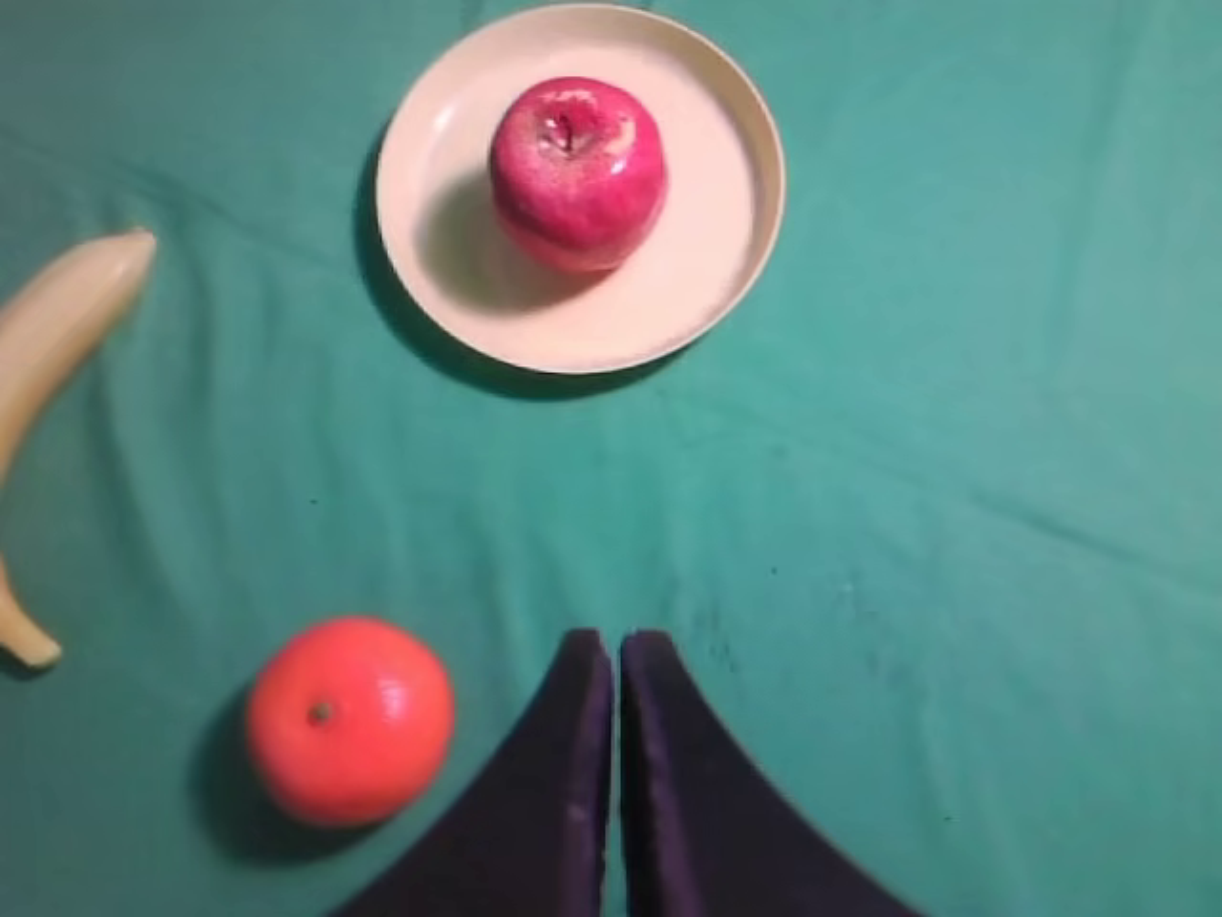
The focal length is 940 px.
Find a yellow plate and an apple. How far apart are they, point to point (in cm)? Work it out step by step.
Yellow plate: at (711, 243), depth ≈ 44.0 cm
Apple: at (577, 172), depth ≈ 36.5 cm
Difference across the image ≈ 6.1 cm
Depth difference = 44.0 − 36.5 = 7.5 cm
Straight-line distance = √(difference across the image² + depth difference²) = √(6.1² + 7.5²) = 9.7 cm
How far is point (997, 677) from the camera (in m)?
0.388
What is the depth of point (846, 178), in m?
0.454
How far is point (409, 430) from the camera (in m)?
0.414
